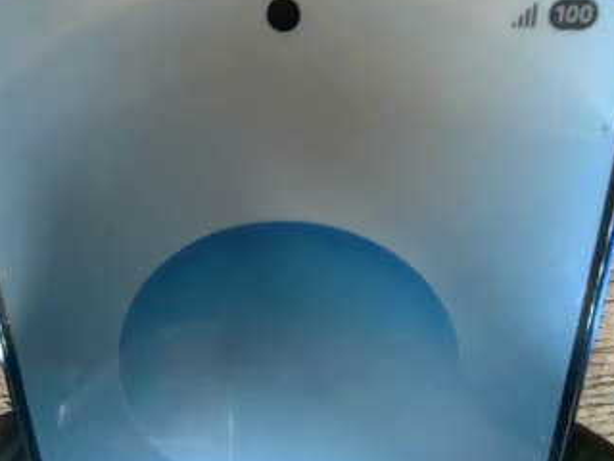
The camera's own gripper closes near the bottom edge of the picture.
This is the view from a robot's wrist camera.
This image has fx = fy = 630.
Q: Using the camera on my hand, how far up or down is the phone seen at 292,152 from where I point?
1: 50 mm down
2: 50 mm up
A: 2
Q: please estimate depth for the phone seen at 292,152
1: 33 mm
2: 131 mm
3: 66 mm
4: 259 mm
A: 3
